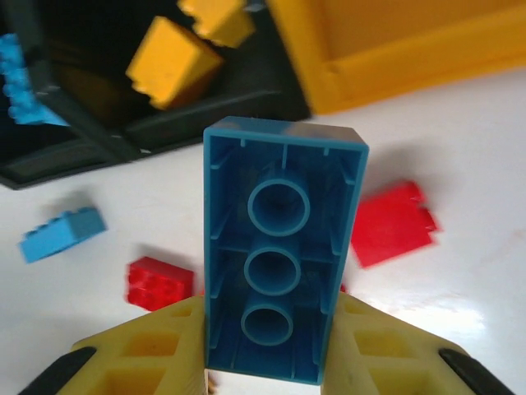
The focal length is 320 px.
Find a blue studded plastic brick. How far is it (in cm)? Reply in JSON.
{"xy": [283, 180], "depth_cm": 7.0}
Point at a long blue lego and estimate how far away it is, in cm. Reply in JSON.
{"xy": [26, 110], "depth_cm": 21.8}
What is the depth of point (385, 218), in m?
0.16
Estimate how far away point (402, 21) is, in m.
0.17
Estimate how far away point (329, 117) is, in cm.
19.0
